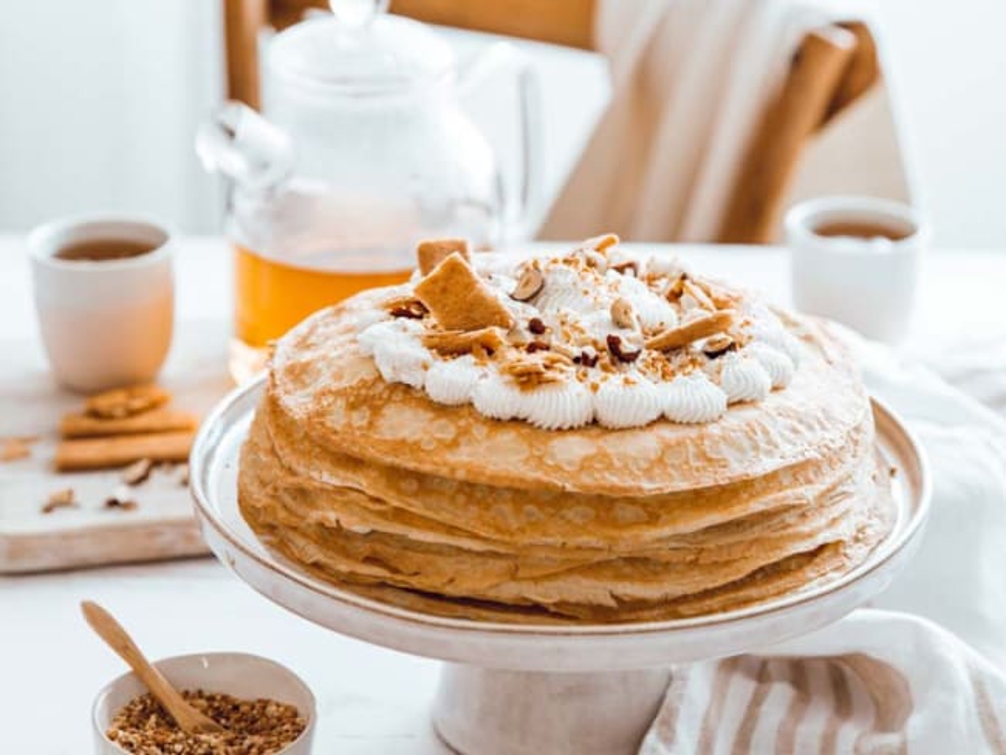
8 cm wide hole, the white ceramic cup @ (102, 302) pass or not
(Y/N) Y
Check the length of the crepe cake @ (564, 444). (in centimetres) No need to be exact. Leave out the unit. 22
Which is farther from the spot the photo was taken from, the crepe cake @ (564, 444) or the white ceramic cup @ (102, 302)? white ceramic cup
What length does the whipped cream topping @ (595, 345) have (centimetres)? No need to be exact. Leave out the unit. 16
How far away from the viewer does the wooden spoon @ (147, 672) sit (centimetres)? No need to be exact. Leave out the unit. 96
